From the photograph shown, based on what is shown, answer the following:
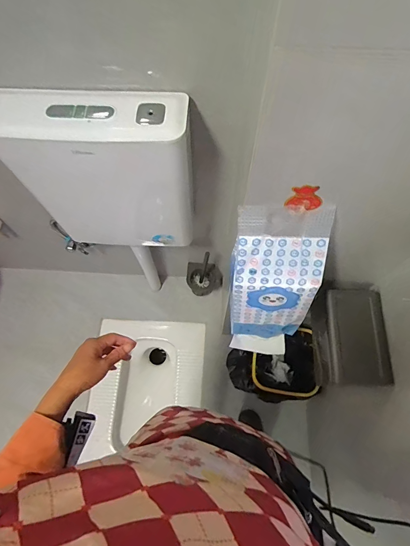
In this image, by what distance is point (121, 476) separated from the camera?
26.1 cm

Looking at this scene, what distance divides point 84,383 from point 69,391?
2.4 cm

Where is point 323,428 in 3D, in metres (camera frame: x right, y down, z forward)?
(0.388, 0.513, 1.090)

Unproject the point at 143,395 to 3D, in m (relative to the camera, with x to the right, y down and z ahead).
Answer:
(-0.281, 0.560, 1.513)

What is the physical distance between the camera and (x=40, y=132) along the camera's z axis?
0.809m

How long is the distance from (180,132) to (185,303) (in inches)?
42.36

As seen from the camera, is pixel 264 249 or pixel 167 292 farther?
pixel 167 292

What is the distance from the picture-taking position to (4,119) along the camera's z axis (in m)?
0.698

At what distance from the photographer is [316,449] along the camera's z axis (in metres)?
1.088

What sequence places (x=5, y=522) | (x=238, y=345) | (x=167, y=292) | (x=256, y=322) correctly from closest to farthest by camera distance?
(x=5, y=522)
(x=256, y=322)
(x=238, y=345)
(x=167, y=292)

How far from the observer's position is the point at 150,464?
11.20 inches

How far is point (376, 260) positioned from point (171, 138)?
1.674 ft

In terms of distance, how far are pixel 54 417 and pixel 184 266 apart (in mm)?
1081

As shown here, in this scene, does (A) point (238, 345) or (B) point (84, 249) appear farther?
(B) point (84, 249)

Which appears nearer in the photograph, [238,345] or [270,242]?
[270,242]

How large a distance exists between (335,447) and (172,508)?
897 mm

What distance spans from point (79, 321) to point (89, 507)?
140.2 centimetres

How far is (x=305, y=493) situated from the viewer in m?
0.435

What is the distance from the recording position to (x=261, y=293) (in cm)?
63.8

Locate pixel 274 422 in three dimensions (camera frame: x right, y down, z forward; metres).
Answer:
(0.277, 0.591, 1.311)

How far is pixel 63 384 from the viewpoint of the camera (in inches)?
18.18

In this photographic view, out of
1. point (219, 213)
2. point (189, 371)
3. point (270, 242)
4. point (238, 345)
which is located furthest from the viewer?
point (189, 371)

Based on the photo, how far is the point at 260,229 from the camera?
1.787 feet
